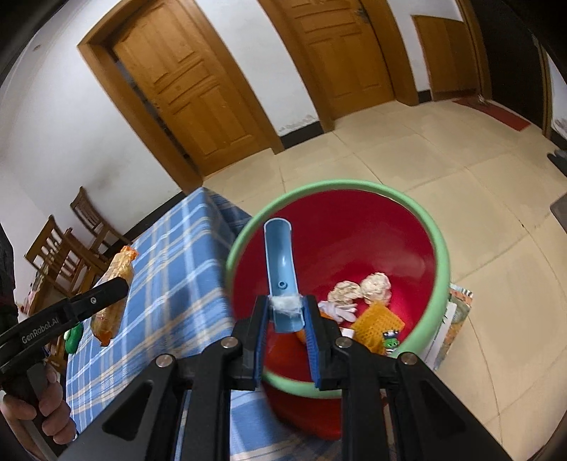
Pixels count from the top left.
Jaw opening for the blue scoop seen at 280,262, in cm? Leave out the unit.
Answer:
2
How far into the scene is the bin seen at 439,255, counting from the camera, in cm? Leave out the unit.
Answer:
14
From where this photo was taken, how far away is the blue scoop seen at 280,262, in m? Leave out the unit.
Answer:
0.15
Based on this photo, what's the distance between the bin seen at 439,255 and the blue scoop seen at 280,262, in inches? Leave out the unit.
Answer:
5
